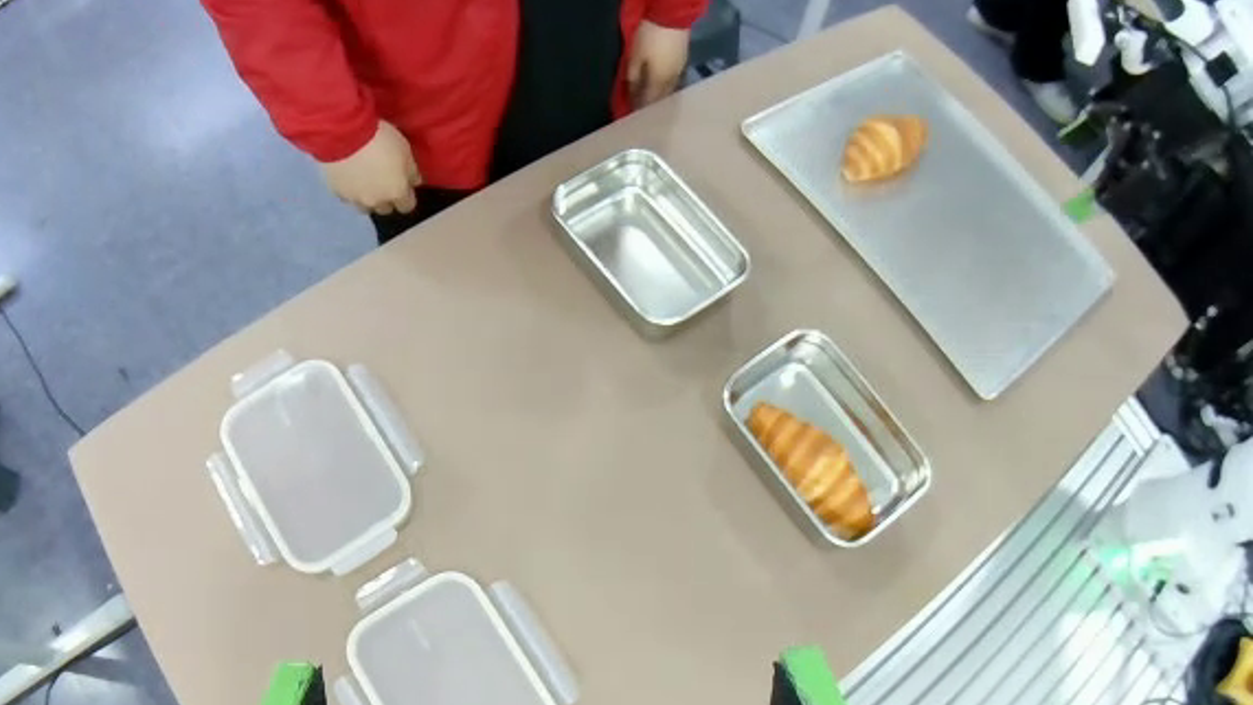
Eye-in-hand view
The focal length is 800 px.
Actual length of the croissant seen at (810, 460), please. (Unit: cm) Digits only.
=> 14.6
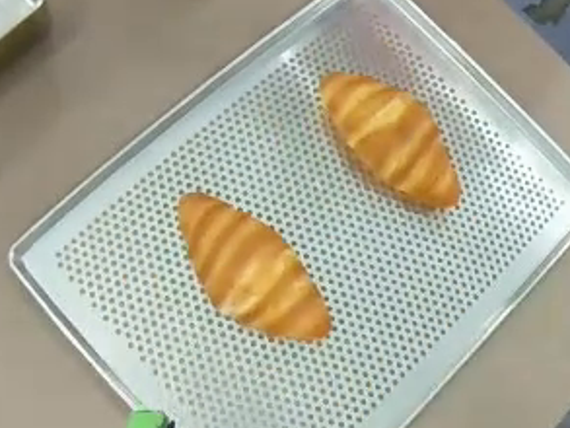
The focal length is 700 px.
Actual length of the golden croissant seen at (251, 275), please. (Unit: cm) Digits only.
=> 14.5
